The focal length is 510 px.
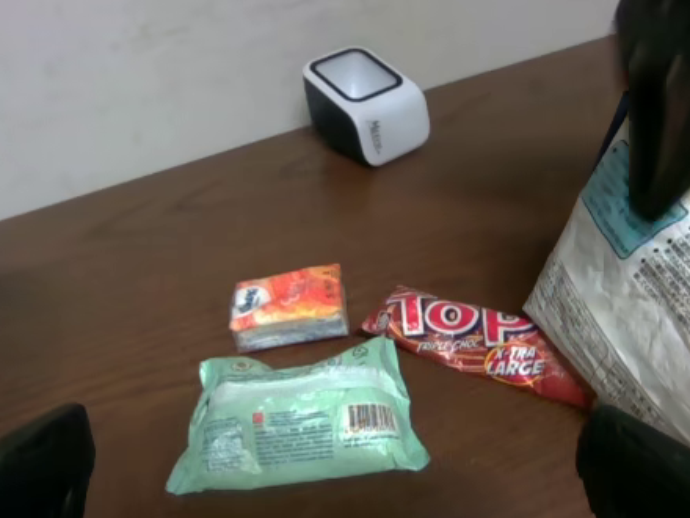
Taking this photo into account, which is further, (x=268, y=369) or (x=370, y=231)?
(x=370, y=231)

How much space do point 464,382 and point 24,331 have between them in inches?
12.90

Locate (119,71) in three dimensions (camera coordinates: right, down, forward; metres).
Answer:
(-0.234, -0.194, 0.518)

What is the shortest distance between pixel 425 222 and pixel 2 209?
0.46m

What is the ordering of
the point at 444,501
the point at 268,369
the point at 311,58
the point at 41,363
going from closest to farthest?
the point at 444,501 < the point at 268,369 < the point at 41,363 < the point at 311,58

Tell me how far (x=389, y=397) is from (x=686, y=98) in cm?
18.2

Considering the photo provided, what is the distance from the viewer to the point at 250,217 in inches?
18.47

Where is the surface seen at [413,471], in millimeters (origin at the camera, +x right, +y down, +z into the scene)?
(34, 105, 253)

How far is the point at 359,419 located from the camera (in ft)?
0.84

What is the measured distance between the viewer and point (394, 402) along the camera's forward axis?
264 millimetres

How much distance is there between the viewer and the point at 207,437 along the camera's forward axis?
259 mm

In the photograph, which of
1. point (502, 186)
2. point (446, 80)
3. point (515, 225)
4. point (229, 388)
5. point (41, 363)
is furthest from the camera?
point (446, 80)

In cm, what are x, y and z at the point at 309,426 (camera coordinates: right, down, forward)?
(-1.8, 8.4, 25.6)

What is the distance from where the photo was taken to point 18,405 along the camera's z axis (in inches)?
12.73

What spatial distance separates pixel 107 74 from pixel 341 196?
279 mm

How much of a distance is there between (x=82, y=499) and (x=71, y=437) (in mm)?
14

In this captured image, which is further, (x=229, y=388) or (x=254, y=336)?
(x=254, y=336)

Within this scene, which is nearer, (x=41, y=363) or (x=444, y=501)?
(x=444, y=501)

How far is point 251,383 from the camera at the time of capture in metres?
0.27

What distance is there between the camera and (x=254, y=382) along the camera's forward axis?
276 millimetres

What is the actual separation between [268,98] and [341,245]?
26.4 centimetres

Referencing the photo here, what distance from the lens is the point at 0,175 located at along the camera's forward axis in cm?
52.3

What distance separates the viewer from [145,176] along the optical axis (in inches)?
22.73
